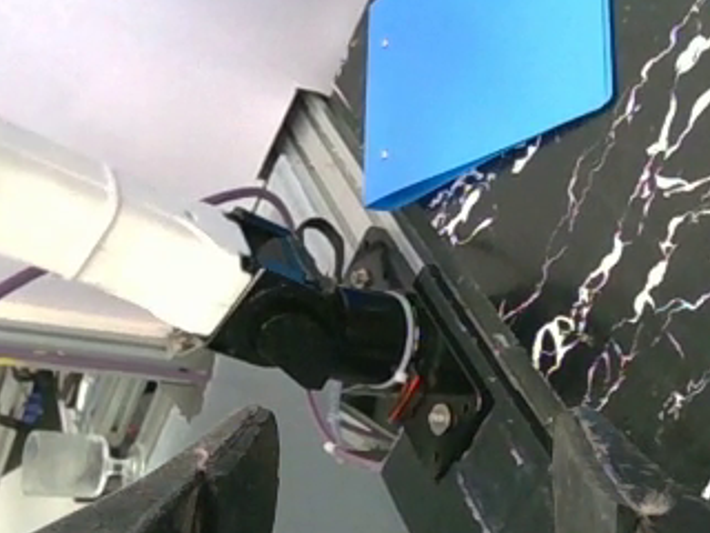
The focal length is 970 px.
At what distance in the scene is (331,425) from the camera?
0.72 m

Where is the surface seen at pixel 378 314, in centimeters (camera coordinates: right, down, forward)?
(1.6, 3.0, 60.2)

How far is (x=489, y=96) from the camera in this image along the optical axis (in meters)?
0.60

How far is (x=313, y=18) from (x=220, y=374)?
341mm

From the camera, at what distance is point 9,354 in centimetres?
89.3

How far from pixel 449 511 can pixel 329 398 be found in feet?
0.58

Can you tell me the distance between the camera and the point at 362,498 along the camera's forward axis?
26.23 inches

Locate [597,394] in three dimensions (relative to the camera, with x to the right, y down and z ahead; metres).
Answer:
(0.126, 0.066, 0.486)

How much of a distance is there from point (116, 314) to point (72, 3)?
30.4 cm

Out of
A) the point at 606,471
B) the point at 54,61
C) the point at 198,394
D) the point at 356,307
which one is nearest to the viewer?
the point at 606,471

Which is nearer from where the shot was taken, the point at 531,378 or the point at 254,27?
the point at 531,378

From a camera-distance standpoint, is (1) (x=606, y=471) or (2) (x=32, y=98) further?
(2) (x=32, y=98)

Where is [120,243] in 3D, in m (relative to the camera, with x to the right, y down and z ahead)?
(-0.117, -0.011, 0.506)

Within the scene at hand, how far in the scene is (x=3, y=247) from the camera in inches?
19.20

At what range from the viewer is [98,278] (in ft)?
1.68

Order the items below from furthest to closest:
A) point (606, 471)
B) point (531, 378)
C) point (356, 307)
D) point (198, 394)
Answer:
point (198, 394) → point (356, 307) → point (531, 378) → point (606, 471)

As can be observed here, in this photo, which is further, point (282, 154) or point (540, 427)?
point (282, 154)

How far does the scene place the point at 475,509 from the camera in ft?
1.83

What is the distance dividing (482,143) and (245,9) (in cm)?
29.0

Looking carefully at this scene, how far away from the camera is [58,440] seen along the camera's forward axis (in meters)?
1.17

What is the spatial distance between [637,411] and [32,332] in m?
0.61

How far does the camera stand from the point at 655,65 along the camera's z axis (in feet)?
1.61

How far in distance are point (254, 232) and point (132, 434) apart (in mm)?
615
